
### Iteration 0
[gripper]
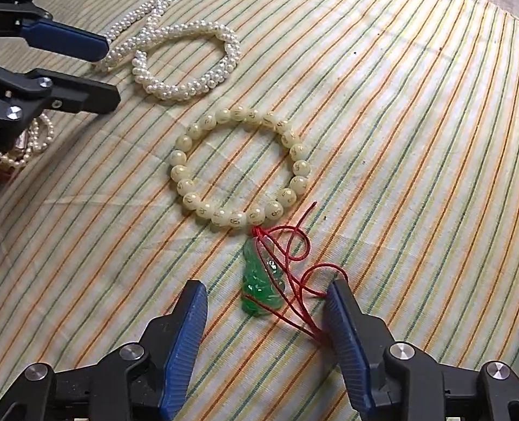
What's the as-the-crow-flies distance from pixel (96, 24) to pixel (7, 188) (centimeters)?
13.9cm
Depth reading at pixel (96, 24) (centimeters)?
20.3cm
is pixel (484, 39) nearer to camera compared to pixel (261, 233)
No

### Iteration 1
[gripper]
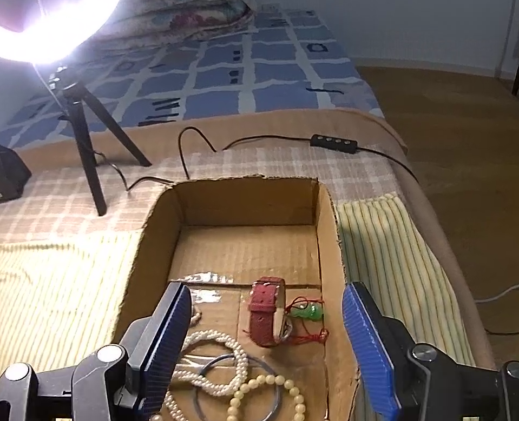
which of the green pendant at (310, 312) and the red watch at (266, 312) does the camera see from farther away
The green pendant
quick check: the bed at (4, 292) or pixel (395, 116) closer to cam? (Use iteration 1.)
The bed at (4, 292)
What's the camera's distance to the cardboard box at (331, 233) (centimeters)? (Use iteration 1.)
29.1cm
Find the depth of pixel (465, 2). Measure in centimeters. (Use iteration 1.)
121.9cm
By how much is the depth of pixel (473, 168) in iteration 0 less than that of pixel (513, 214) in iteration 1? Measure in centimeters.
64.5cm
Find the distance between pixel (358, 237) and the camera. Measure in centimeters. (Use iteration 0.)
12.9cm
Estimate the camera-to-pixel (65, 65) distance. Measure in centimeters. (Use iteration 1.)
34.0cm
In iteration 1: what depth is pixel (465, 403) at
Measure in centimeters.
6.1cm
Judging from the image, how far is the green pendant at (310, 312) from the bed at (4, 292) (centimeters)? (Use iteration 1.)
37.2cm
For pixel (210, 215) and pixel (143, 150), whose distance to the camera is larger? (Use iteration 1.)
Pixel (143, 150)
